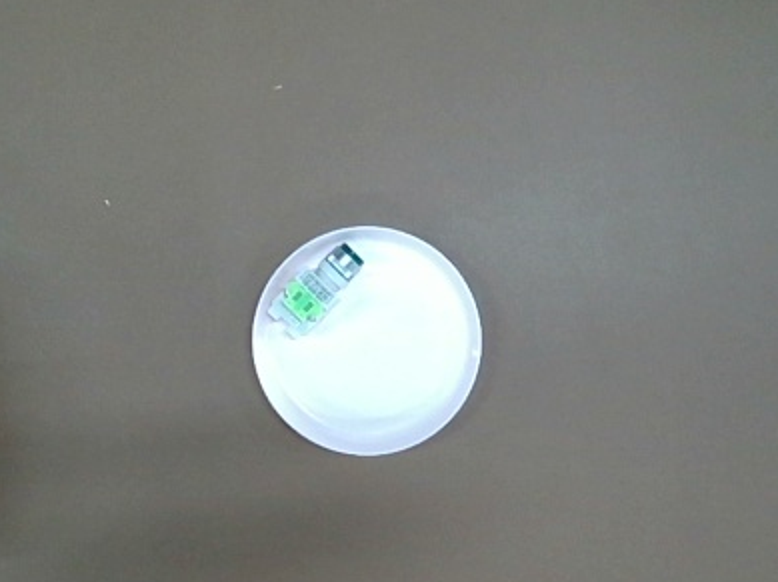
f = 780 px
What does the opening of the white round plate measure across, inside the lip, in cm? 17.3cm
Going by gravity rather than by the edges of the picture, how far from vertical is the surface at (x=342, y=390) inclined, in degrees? 89°
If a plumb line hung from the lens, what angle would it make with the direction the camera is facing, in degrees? 2°
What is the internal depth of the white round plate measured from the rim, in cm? 1.4cm
